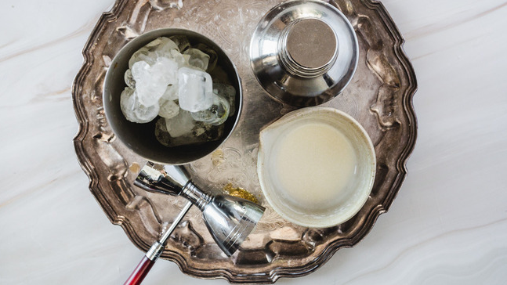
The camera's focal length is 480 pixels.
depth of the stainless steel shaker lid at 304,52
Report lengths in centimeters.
about 34.4 cm

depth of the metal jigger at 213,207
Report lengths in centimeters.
about 38.5 cm

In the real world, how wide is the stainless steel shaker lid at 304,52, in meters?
about 0.084 m

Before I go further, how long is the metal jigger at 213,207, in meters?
about 0.101 m

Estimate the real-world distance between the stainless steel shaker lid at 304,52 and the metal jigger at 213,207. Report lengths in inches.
about 5.7 in

